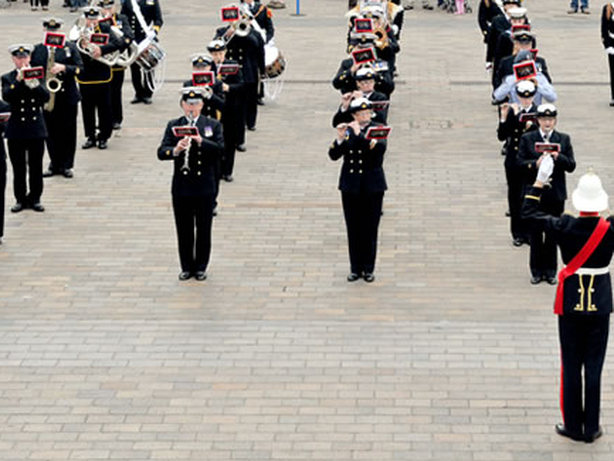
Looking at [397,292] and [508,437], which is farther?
[397,292]

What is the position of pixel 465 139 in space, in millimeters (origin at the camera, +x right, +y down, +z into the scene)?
(1976, -1129, 17500)

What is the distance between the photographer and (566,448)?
29.4 feet

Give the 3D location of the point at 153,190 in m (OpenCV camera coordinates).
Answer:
(-1.65, -0.43, 15.29)

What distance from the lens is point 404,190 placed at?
50.0ft

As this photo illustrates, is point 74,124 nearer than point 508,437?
No

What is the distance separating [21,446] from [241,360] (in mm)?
1962

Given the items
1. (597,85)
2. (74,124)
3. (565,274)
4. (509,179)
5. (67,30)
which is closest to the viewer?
(565,274)

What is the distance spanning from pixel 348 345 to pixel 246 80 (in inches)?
287

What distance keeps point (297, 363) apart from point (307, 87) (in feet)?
35.2

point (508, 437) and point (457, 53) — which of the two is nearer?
point (508, 437)

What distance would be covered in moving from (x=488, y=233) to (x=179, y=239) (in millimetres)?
3179

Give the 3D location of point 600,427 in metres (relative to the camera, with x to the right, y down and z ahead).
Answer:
(1.92, 1.29, 9.20)

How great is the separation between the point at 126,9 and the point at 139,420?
10554 millimetres

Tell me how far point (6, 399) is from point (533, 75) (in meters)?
6.47

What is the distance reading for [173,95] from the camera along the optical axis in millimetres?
20044

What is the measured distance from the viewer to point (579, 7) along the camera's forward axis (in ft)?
90.8

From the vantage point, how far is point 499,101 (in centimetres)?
1479

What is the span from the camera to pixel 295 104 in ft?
64.2

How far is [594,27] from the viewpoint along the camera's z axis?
25.7 metres

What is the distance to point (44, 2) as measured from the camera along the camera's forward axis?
2791 cm

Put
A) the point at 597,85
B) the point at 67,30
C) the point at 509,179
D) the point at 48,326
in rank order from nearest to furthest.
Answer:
the point at 48,326, the point at 509,179, the point at 597,85, the point at 67,30

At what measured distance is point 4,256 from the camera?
42.9ft
